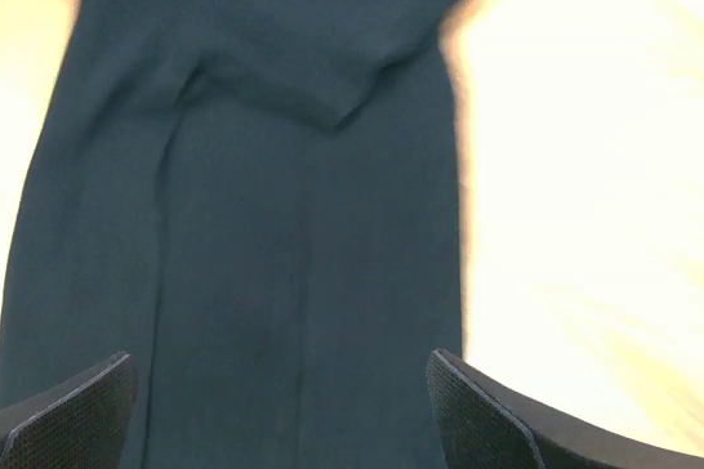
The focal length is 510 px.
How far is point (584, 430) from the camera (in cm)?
8.7
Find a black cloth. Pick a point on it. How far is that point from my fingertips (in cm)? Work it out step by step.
Where the fingertips would meet: at (280, 363), depth ~ 14.9 cm
Black cloth: at (239, 213), depth ~ 32.7 cm
Ahead = object depth - fingertip depth = 32.7 - 14.9 = 17.8 cm
Right of the fingertips ~ -3.2 cm
Down from the fingertips ~ -7.3 cm
Straight-line distance = sqrt(ahead**2 + right**2 + down**2) = sqrt(17.8**2 + (-3.2)**2 + (-7.3)**2) = 19.5 cm
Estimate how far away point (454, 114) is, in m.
0.34
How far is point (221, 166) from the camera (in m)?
0.33
